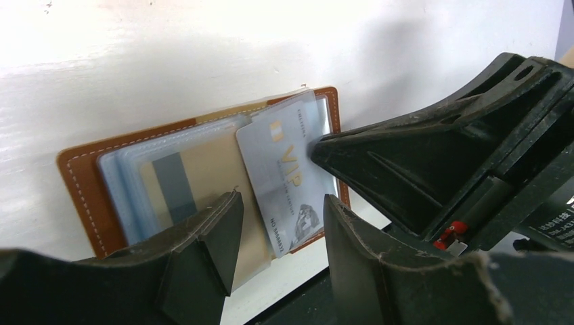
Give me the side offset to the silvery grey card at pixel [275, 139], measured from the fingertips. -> left 5 millimetres
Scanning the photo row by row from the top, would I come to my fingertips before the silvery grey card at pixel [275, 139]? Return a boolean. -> false
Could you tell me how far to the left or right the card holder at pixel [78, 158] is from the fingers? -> left 84 millimetres
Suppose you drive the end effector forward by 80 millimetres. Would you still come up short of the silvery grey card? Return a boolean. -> false
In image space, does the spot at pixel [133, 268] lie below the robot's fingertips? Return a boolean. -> true
